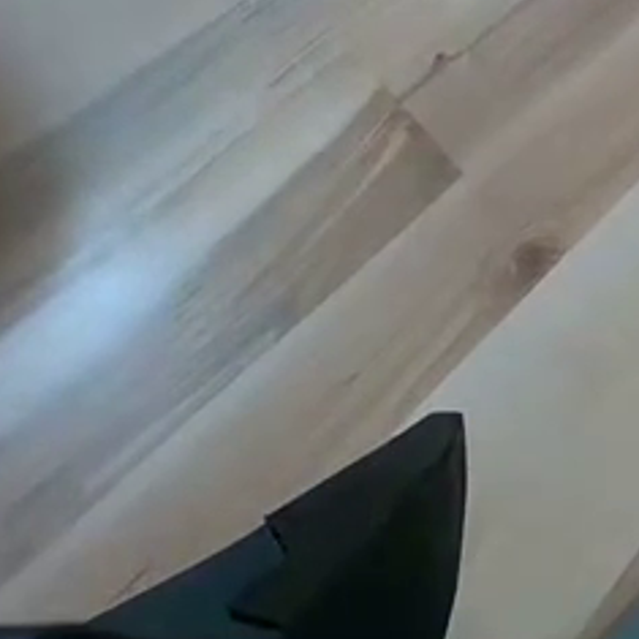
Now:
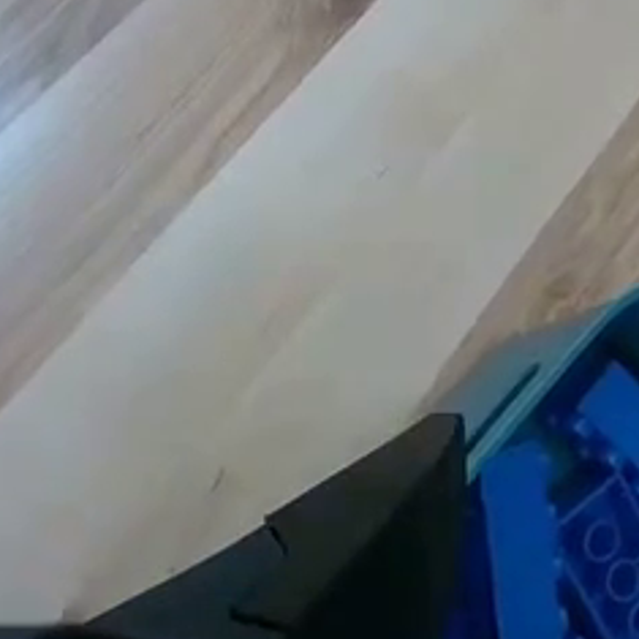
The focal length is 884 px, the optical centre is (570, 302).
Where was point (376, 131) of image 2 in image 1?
[547, 382]
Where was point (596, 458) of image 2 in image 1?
out of view
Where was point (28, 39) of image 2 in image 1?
[270, 298]
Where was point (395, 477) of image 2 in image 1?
on the gripper
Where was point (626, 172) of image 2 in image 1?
out of view
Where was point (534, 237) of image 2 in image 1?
out of view
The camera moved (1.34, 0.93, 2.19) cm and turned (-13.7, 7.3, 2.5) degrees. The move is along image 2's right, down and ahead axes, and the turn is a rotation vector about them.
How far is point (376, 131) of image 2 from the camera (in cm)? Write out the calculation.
Match in image 1: (547, 382)
Lens distortion: small
Without the rotation = (547, 382) rotated by (13.7, -7.3, -2.5) degrees = (431, 172)
Shift in x = 431 - 376 = 55 px
Pixels from centre = 431 - 570 = -139 px
Depth = (focal length × move right - pixels from centre × move ahead) / shift = (884 × 1.34 - (-139) × 2.19) / 55 = (1184.56 - (-304.41)) / 55 = 1488.97 / 55 = 27.1 cm
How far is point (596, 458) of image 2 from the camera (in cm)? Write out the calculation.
Match in image 1: out of view, so can't triangulate
Depth ≈ 26.9 cm
